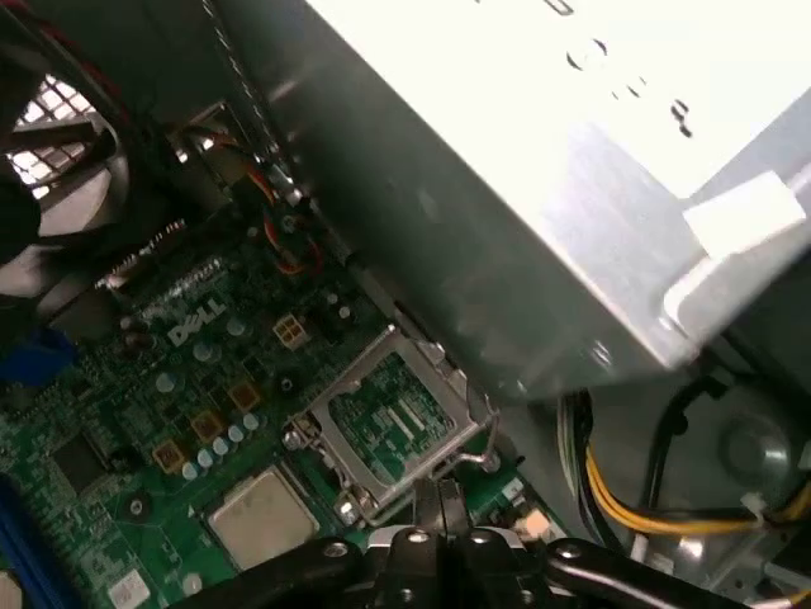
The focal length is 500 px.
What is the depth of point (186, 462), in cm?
19.3
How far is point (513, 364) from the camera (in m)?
0.128
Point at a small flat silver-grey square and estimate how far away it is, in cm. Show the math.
Position in the image: (262, 518)
Endpoints: (223, 546), (299, 496)
Span in pixels = sqrt((299 - 223)**2 + (546 - 496)**2) = 91 px
True span ~ 3.4 cm
Depth = focal length * true span / span in pixels = 500 * 3.4 / 91 = 18.7 cm
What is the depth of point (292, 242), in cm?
21.8
